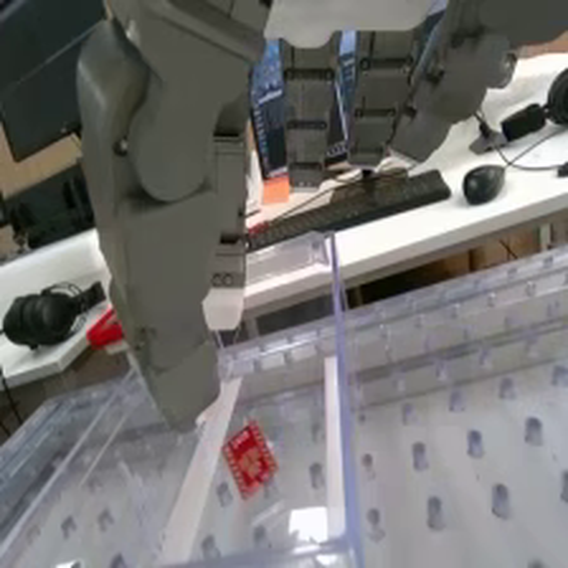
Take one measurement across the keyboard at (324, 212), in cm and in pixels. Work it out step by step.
Real span ≈ 45.3 cm
Edge pixels: (255, 231), (443, 180)
Apparent span = sqrt((443 - 255)^2 + (231 - 180)^2) = 195 px
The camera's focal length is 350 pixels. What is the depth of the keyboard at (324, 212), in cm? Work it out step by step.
Distance from the camera = focal length * real span / apparent span = 350 * 45.3 / 195 = 81.3 cm
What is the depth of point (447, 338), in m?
0.228
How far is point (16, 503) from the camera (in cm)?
25.2
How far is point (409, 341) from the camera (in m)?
0.235
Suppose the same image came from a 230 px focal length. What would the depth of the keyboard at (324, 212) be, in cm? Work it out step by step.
Distance from the camera = focal length * real span / apparent span = 230 * 45.3 / 195 = 53.4 cm
